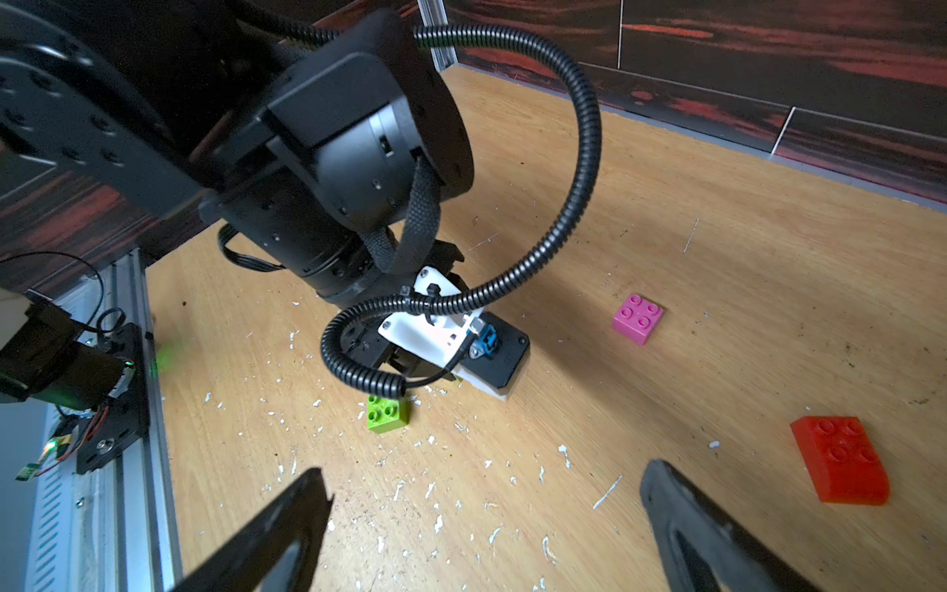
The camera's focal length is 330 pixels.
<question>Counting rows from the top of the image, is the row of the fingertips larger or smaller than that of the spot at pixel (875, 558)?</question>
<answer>Smaller.</answer>
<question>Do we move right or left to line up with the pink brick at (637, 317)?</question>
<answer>Right.</answer>
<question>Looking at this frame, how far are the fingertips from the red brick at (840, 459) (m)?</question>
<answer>Approximately 0.262 m.</answer>
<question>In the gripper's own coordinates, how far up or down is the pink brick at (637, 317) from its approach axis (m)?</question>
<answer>Down: 0.064 m.</answer>
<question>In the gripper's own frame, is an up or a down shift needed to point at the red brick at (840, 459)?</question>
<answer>Down.</answer>
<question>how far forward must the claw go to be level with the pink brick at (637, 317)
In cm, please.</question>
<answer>Approximately 19.6 cm.</answer>
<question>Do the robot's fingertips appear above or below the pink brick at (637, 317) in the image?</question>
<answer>Below.</answer>
